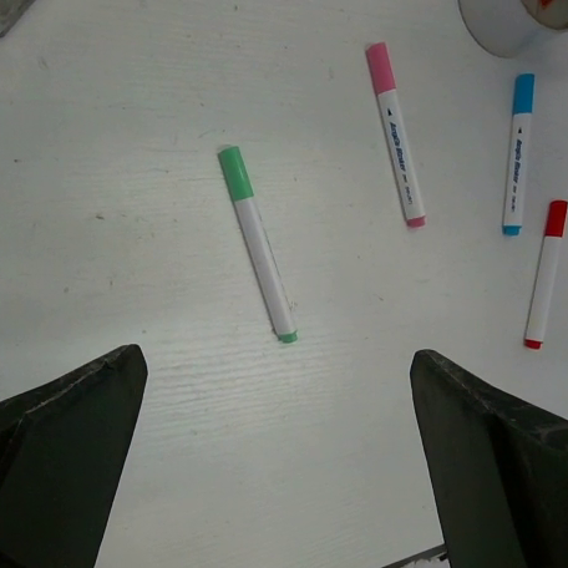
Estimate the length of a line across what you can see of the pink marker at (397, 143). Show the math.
Physical size ≈ 12.2 cm
Edges: (375, 44), (416, 226)
Size in the image = √((416 - 375)² + (226 - 44)²) = 187 px
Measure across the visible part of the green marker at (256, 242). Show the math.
Physical size ≈ 12.2 cm
Edges: (227, 147), (287, 341)
Size in the image = √((287 - 227)² + (341 - 147)²) = 203 px
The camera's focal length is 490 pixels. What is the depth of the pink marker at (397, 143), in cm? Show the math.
Distance = focal length × physical size / size in the image = 490 × 12.2 / 187 = 32.0 cm
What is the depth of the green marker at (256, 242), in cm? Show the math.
Distance = focal length × physical size / size in the image = 490 × 12.2 / 203 = 29.4 cm
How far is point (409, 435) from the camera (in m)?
0.361
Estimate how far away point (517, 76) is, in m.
0.374
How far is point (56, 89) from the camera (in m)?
0.251
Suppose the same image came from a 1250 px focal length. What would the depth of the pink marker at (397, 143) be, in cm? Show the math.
Distance = focal length × physical size / size in the image = 1250 × 12.2 / 187 = 81.6 cm
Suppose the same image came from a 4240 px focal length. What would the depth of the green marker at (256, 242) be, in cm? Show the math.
Distance = focal length × physical size / size in the image = 4240 × 12.2 / 203 = 254.8 cm
